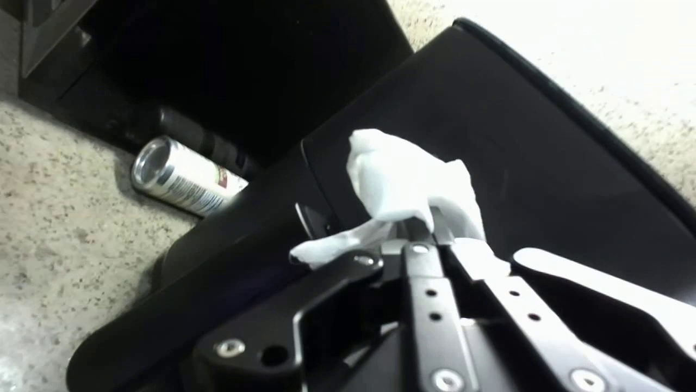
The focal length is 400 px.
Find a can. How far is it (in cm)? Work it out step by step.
Location: (175, 175)
Endpoints: (172, 204), (200, 155)
Apparent size = √((200 − 172)² + (204 − 155)²) = 56 px
Actual size ≈ 5.2 cm
Distance = focal length × actual size / apparent size = 400 × 5.2 / 56 = 37.1 cm
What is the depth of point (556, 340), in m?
0.079
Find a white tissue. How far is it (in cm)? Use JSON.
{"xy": [404, 181], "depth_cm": 15.0}
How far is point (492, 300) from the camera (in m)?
0.096
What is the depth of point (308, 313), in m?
0.098
